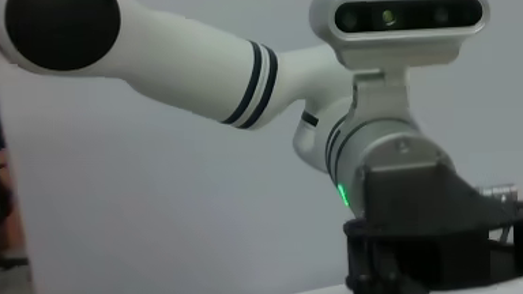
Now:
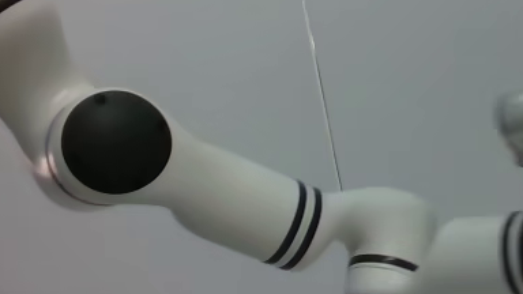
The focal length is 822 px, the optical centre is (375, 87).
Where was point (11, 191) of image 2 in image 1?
hidden
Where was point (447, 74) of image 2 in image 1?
out of view
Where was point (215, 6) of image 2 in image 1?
out of view
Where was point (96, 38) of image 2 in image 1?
out of view
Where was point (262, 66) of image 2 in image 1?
out of view
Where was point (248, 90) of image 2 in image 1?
out of view
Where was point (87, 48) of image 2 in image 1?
out of view
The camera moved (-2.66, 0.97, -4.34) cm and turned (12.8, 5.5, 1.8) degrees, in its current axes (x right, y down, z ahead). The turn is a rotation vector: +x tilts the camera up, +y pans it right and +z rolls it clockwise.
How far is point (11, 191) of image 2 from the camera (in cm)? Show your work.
Match in image 1: hidden, so can't triangulate
Estimated depth ≈ 85.0 cm
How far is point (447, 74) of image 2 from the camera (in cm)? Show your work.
Match in image 1: out of view, so can't triangulate
Estimated depth ≈ 94.8 cm
